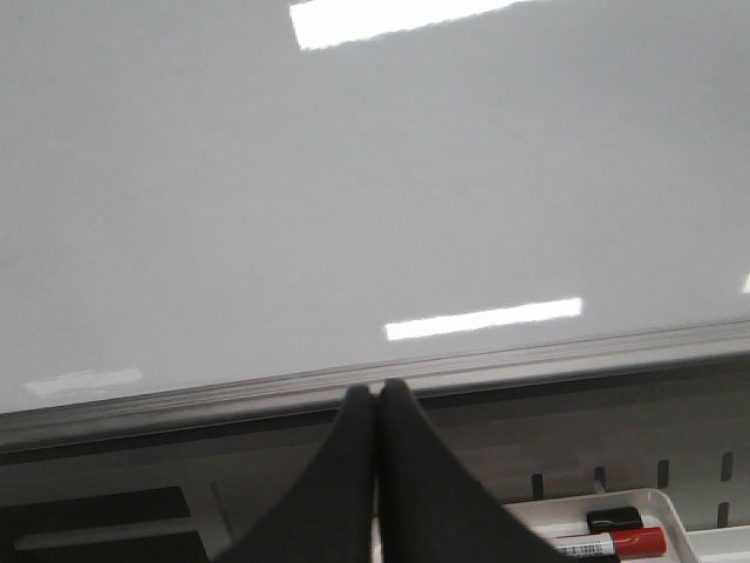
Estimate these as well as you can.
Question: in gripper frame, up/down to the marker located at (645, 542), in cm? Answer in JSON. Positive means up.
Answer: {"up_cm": -21.0}

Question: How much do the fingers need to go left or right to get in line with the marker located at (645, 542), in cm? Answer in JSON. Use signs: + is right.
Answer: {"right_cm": 16.4}

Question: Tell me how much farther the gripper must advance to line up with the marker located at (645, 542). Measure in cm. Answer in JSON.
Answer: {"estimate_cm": 17.2}

